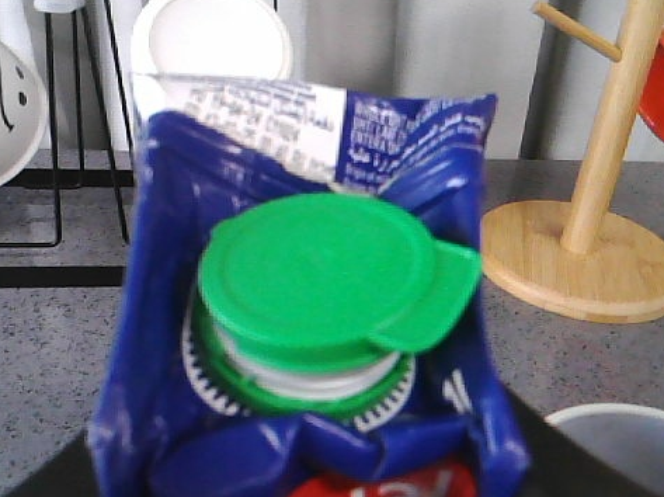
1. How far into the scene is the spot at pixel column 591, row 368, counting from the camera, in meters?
0.358
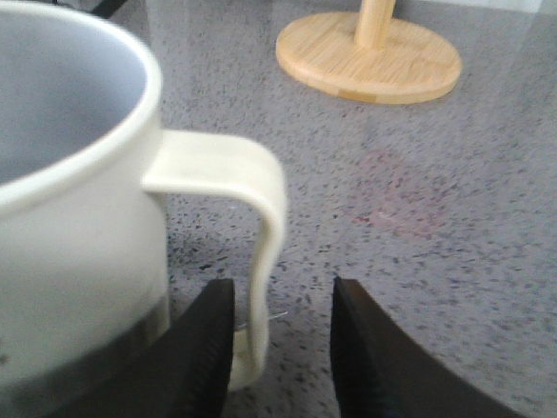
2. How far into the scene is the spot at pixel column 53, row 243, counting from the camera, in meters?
0.073
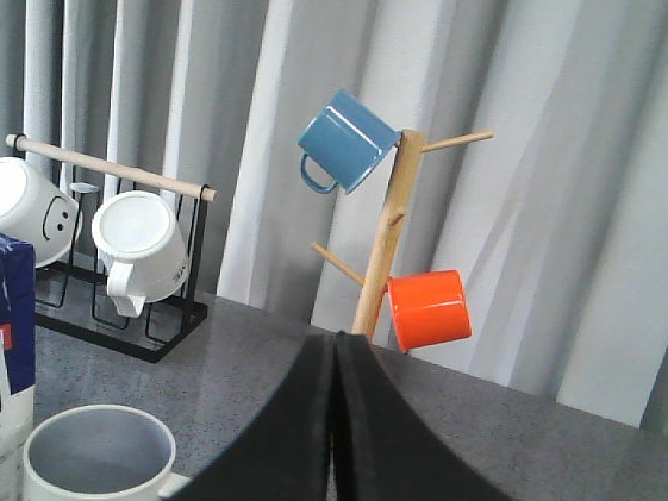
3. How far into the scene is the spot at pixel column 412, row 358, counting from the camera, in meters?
0.738
